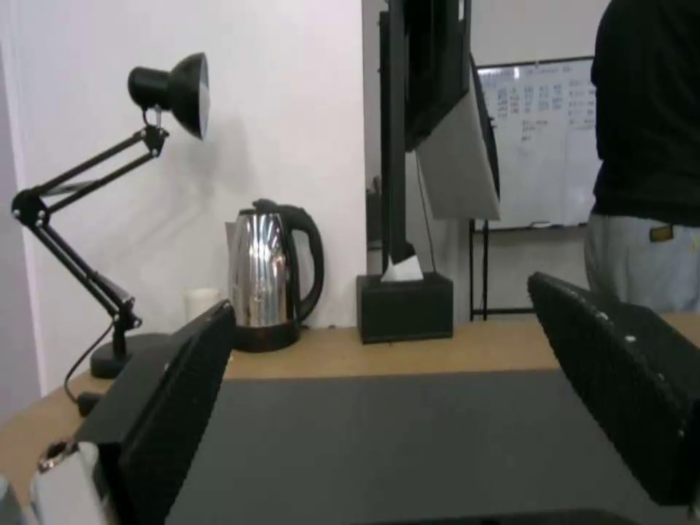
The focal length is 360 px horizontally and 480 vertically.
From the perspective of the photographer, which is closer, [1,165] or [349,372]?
[349,372]

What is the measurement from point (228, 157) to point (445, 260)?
95.02 inches

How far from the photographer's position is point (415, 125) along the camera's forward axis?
94.9cm

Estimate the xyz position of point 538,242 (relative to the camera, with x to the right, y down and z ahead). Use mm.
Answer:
(1608, -178, 2963)

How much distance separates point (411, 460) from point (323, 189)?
21.20 inches

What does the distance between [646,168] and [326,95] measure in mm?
941

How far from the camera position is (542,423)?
45.3cm

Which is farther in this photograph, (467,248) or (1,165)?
(467,248)

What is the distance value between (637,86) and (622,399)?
4.131 ft

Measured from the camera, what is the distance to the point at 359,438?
43.3cm

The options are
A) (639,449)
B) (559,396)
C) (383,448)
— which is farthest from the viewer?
(559,396)

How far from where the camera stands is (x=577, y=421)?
0.453 metres

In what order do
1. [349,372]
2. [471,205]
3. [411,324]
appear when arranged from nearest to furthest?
[349,372]
[411,324]
[471,205]

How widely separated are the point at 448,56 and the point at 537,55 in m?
2.395

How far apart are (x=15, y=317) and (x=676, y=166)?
5.529 feet

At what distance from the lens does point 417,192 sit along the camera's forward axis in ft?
9.203

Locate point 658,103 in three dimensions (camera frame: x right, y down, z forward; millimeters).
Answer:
(860, -349, 960)

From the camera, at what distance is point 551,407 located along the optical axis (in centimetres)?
48.5

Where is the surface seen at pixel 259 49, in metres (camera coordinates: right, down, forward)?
(-0.196, -0.370, 0.780)

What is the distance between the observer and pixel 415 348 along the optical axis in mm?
712

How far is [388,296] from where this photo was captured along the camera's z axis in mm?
733

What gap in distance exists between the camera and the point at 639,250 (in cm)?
102.3

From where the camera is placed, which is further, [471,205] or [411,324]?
[471,205]
